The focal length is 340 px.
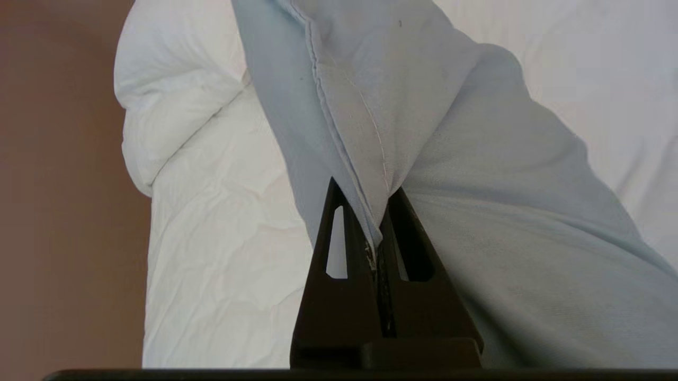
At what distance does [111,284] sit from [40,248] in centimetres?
34.1

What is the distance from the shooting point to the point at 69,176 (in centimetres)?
177.5

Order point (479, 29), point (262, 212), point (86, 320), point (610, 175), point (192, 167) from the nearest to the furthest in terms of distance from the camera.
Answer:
point (610, 175), point (479, 29), point (262, 212), point (192, 167), point (86, 320)

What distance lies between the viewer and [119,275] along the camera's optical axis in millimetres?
1758

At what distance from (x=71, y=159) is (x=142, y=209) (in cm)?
43.5

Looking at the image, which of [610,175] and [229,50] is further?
[229,50]

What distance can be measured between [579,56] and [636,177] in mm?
208

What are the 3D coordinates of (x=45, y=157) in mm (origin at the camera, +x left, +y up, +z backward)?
(1499, 175, -1723)

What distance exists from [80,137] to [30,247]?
27.03 inches

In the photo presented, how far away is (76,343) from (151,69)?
49.75 inches

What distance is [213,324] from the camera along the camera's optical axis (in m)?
0.83

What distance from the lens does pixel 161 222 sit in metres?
1.10

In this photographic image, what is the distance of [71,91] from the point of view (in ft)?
6.50

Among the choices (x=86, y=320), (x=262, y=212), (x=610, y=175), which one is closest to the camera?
(x=610, y=175)

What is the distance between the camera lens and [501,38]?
0.61 metres

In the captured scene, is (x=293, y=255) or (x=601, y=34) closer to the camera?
(x=601, y=34)

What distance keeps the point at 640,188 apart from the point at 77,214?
2158 millimetres

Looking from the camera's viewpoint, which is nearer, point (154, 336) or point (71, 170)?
point (154, 336)

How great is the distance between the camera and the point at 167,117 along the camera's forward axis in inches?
43.81

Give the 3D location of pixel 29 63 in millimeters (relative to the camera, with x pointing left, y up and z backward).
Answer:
(1705, 708, -1863)

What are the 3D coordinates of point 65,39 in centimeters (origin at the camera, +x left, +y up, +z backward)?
(169.4, 93.9, -209.0)

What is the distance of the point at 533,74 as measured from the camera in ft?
1.83

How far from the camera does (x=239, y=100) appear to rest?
1.03m
